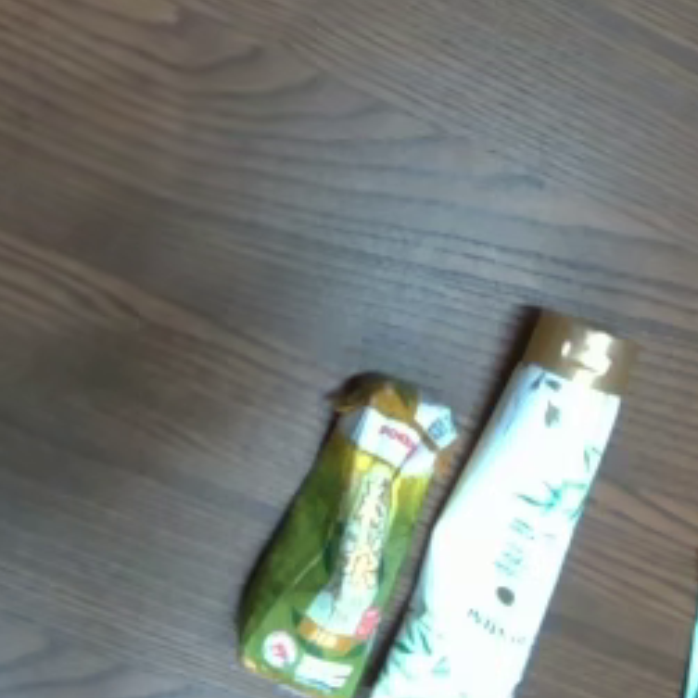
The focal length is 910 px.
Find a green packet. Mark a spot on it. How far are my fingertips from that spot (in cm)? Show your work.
Where the fingertips would meet: at (402, 606), depth ~ 9.5 cm
Green packet: at (335, 557), depth ~ 38.3 cm
Forward = object depth - fingertip depth = 38.3 - 9.5 = 28.8 cm
Right of the fingertips ~ -3.1 cm
Down from the fingertips ~ 8.1 cm
Total distance = sqrt(forward**2 + right**2 + down**2) = sqrt(28.8**2 + (-3.1)**2 + 8.1**2) = 30.1 cm
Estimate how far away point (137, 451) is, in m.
0.408
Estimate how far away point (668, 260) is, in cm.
45.3
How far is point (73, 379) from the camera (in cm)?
40.2
